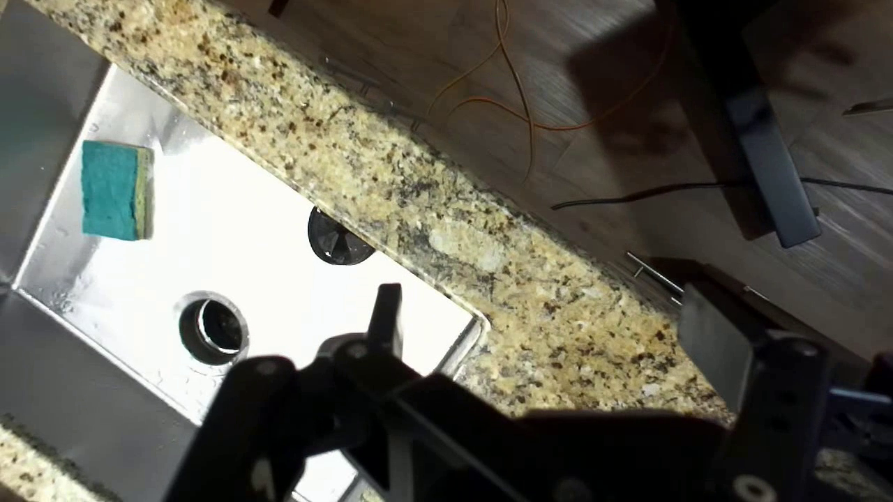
1. Does the green sponge come in wider than 2in? (Y/N)
Y
2. Tell me the move, in the camera's own directions (left/right, up/down, forward/back), that brings the green sponge near (116, 162) to where the drain near (212, 326) is. Measure in inches.
right 3.2in, then down 7.9in, then forward 2.6in
